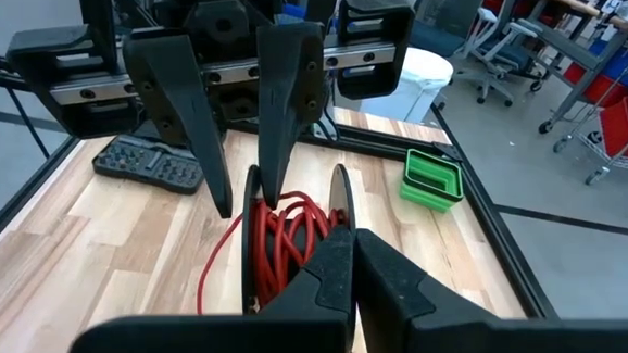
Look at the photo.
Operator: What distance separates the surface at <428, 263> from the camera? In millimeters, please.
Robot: 557 millimetres.
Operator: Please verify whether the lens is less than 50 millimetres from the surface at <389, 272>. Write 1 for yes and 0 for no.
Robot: 0
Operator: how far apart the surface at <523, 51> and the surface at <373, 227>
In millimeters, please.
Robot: 3480 millimetres.
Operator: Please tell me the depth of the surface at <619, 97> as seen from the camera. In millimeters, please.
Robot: 2605 millimetres.
